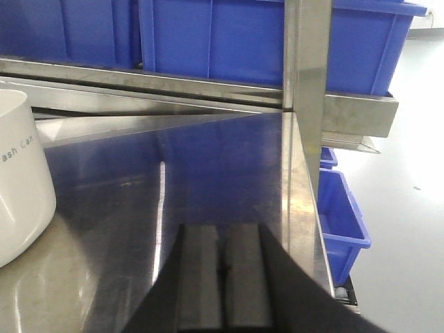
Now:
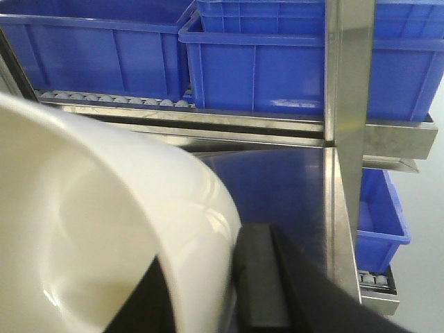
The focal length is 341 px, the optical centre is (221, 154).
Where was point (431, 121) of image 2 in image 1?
[391, 96]
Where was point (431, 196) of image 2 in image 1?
[388, 217]
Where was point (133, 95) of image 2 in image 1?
[76, 62]
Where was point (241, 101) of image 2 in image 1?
[195, 67]
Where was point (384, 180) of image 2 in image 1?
[343, 186]
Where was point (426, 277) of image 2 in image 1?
[386, 295]
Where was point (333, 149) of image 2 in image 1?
[292, 113]
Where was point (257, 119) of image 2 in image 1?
[212, 85]
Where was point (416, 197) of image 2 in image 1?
[374, 217]
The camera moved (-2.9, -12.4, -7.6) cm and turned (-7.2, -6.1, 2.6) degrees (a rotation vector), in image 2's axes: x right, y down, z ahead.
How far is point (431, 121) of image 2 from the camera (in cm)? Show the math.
In image 1: (391, 96)
Lens distortion: small
Corrected for the turn = (391, 96) rotated by (7.2, 6.1, -2.6) degrees = (442, 36)
Disparity in y = 36 − 121 = -85 px
Pixels from centre = 36 − 154 = -118 px
Depth = (focal length × move down − pixels from centre × move ahead) ÷ disparity = (341 × (-12.4) − (-118) × (-7.6)) ÷ (-85) = (-4228.4 − 896.8) ÷ (-85) = -5125.2 ÷ (-85) = 60.3 cm
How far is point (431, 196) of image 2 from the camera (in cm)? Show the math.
In image 1: (388, 217)
Lens distortion: small
Corrected for the turn = (388, 217) rotated by (7.2, 6.1, -2.6) degrees = (435, 167)
Disparity in y = 167 − 196 = -29 px
Pixels from centre = 167 − 154 = 13 px
Depth = (focal length × move down − pixels from centre × move ahead) ÷ disparity = (341 × (-12.4) − 13 × (-7.6)) ÷ (-29) = (-4228.4 − (-98.8)) ÷ (-29) = -4129.6 ÷ (-29) = 142.4 cm
